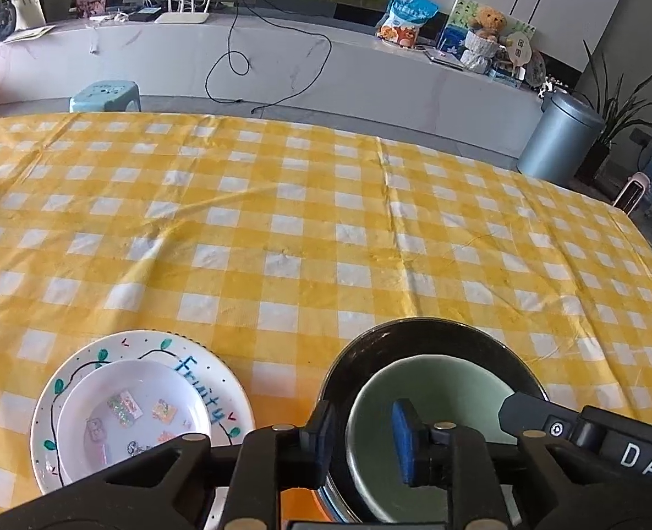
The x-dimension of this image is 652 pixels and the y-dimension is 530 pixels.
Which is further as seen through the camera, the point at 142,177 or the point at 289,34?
the point at 289,34

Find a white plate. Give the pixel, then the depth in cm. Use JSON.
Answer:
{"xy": [212, 378], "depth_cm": 23.4}

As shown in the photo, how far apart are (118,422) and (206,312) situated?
10.7 centimetres

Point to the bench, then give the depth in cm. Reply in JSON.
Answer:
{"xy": [310, 208], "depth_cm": 39.6}

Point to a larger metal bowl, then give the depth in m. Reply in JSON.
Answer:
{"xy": [365, 351], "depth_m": 0.178}

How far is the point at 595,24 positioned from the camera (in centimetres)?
129.6

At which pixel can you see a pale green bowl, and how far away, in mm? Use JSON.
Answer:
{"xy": [436, 401], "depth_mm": 174}

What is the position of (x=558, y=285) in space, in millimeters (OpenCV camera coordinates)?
(253, 17, 397)

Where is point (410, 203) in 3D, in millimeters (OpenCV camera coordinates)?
(91, -68, 438)

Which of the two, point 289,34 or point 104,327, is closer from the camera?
point 104,327

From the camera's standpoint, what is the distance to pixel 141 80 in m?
1.29

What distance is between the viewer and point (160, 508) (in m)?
0.06

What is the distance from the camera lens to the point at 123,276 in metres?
0.30

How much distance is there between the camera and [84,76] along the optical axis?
1.24 m

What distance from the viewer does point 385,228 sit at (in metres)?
0.40

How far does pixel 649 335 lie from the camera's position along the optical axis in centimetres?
37.7

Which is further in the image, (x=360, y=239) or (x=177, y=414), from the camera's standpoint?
(x=360, y=239)

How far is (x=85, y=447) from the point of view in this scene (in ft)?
0.61

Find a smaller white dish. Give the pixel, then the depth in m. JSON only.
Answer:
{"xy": [107, 429], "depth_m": 0.198}

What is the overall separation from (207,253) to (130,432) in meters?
0.17

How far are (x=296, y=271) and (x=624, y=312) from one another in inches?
15.20

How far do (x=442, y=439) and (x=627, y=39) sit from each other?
2.13 metres
